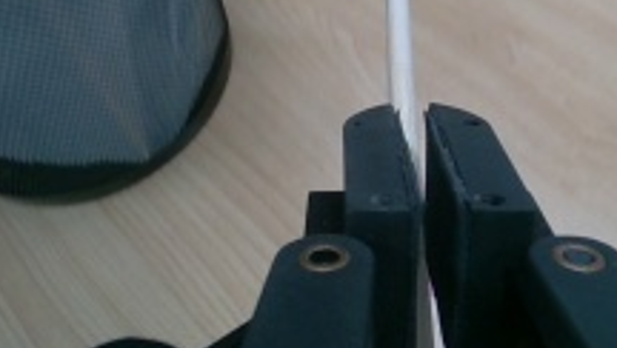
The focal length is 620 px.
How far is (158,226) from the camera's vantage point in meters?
0.349

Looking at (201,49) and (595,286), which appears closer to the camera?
(595,286)

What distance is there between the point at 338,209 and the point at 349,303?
0.027 meters

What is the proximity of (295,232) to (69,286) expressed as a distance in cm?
12.2

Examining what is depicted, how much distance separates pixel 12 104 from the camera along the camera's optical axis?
28.9 cm

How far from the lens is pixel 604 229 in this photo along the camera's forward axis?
0.304 m

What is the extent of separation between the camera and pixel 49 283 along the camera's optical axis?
344 millimetres

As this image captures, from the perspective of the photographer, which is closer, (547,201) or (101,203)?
(547,201)

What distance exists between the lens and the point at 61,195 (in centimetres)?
36.1

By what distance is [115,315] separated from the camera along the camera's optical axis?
330 mm

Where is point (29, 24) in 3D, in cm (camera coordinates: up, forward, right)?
(6.1, 25.6, -11.3)

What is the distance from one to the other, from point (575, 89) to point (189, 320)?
0.800 feet

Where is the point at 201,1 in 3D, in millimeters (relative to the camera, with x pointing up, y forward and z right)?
(97, 346, -59)

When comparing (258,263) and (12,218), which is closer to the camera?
(258,263)

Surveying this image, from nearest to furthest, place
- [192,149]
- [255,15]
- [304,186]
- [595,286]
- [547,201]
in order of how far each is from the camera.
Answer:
[595,286]
[547,201]
[304,186]
[192,149]
[255,15]

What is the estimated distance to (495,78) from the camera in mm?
354

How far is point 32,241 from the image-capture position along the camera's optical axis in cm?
35.8

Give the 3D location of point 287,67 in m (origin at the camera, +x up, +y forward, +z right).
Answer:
(0.067, 0.383, -0.013)

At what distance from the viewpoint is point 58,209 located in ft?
1.196

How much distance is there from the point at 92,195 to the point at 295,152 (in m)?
0.117

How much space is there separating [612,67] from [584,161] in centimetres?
6.6

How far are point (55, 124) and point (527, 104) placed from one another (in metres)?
0.250

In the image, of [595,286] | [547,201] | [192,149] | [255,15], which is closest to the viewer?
[595,286]
